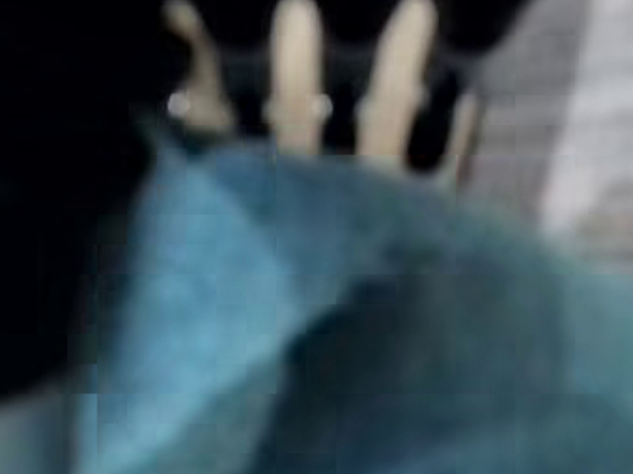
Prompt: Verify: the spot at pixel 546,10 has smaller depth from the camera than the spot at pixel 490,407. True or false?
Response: False.

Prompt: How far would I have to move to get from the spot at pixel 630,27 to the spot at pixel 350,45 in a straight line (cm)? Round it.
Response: 31

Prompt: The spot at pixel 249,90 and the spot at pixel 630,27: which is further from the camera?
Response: spot at pixel 630,27

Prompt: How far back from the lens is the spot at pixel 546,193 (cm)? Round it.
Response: 35

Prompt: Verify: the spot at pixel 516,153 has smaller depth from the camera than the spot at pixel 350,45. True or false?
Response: False.

